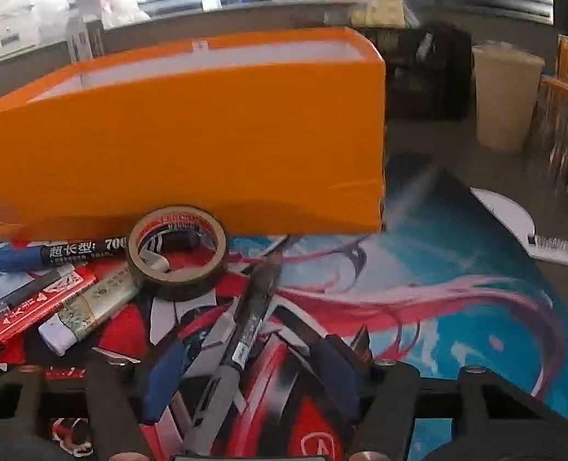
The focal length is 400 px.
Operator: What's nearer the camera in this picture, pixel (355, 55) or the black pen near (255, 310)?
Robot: The black pen near (255, 310) is closer to the camera.
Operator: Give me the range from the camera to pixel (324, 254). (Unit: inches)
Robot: 9.1 in, roughly.
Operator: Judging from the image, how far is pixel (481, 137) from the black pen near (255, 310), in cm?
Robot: roughly 31.3 cm
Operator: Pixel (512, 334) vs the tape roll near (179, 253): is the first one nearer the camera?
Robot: yes
